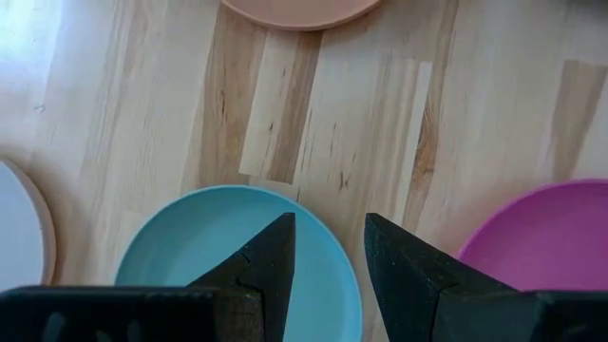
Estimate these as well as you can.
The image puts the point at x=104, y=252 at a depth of 25.1 cm.
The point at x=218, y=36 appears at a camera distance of 24.9 cm.
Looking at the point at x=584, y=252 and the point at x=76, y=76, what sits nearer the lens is the point at x=584, y=252.
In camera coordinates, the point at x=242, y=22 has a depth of 24.8 cm.
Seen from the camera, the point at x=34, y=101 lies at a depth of 25.9 cm.
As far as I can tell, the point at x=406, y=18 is 23.9 cm from the camera.
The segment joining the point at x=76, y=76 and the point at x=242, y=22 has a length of 14.8 cm.
